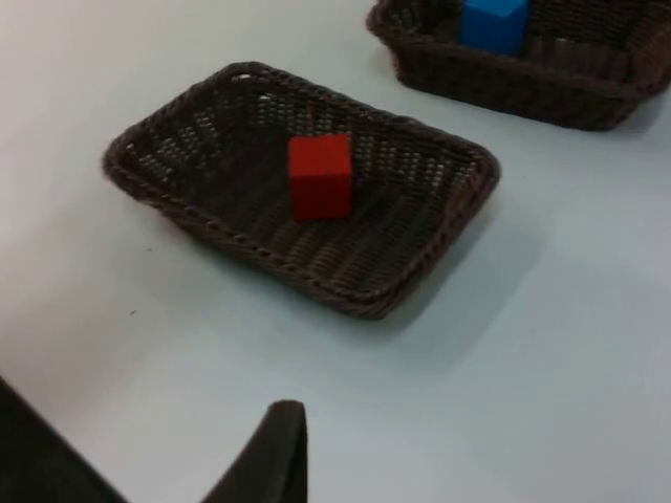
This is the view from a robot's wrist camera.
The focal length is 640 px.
To line the blue cube located at column 493, row 23 up horizontally with the red cube located at column 320, row 159 in the image, which way should it slide, right or left? Left
To crop away whatever lies beyond the red cube located at column 320, row 159, on the side opposite the blue cube located at column 493, row 23, which edge of the image would you trim, right or left? Left
